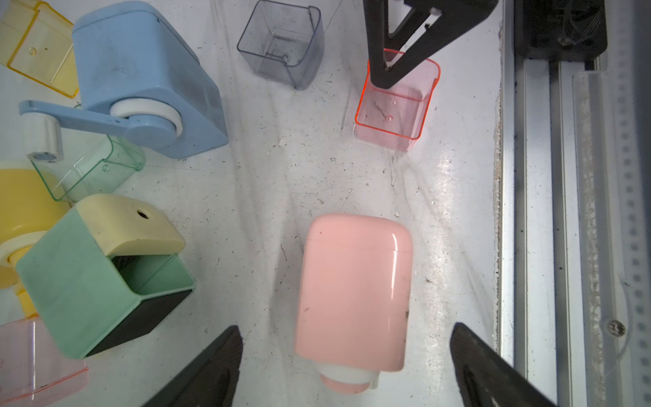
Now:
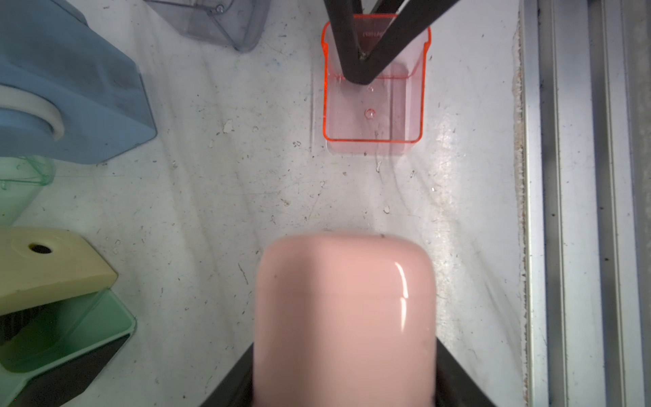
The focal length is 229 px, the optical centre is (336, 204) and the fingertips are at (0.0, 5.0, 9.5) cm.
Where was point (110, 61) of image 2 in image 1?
[209, 89]
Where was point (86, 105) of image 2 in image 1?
[198, 117]
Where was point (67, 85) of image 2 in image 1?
[192, 104]
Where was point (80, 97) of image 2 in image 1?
[197, 112]
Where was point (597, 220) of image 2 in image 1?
[553, 237]
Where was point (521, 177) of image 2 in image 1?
[498, 200]
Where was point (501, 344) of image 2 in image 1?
[478, 324]
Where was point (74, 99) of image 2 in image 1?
[193, 113]
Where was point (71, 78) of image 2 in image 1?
[194, 100]
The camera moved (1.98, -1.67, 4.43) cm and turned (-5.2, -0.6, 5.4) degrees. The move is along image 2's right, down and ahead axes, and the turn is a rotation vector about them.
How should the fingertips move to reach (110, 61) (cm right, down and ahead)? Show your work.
Match in image 1: (209, 89)
Lens distortion: small
Without the rotation = (209, 89) rotated by (5.2, 0.6, -5.4) degrees = (194, 76)
Shift in x = 194 - 110 = 84 px
Pixels from centre = 194 - 336 = -142 px
Depth = (focal length * move right - pixels from centre * move ahead) / shift = (229 * 1.98 - (-142) * 4.43) / 84 = (453.42 - (-629.06)) / 84 = 1082.48 / 84 = 12.9 cm
Right of the camera ≈ -12.8 cm
Down from the camera ≈ -7.5 cm
Offset = (right, down, depth) - fingertips = (-12.8, -7.5, 12.9) - (0.0, 5.0, 9.5) = (-12.8, -12.5, 3.4) cm
Between the fingers? no
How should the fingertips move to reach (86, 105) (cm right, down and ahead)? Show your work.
Match in image 1: (198, 117)
Lens distortion: small
Without the rotation = (198, 117) rotated by (5.2, 0.6, -5.4) degrees = (187, 107)
Shift in x = 187 - 86 = 101 px
Pixels from centre = 187 - 336 = -149 px
Depth = (focal length * move right - pixels from centre * move ahead) / shift = (229 * 1.98 - (-149) * 4.43) / 101 = (453.42 - (-660.07)) / 101 = 1113.49 / 101 = 11.0 cm
Right of the camera ≈ -12.0 cm
Down from the camera ≈ -4.5 cm
Offset = (right, down, depth) - fingertips = (-12.0, -4.5, 11.0) - (0.0, 5.0, 9.5) = (-12.0, -9.5, 1.5) cm
Between the fingers? no
